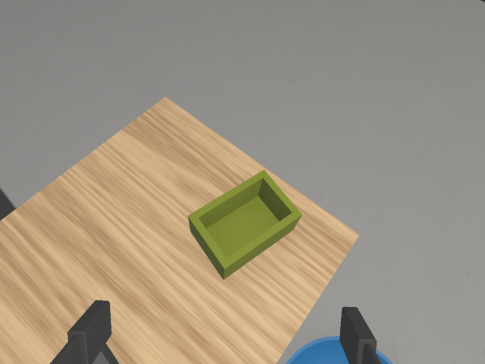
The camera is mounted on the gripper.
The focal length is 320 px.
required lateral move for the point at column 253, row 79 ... Right
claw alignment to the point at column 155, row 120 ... 11.7 centimeters left, 9.6 centimeters up
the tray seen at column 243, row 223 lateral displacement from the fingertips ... 0.5 centimeters right
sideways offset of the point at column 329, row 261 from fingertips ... 10.2 centimeters right
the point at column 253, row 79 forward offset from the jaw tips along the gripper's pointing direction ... 37.6 centimeters
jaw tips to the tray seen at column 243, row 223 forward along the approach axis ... 22.0 centimeters
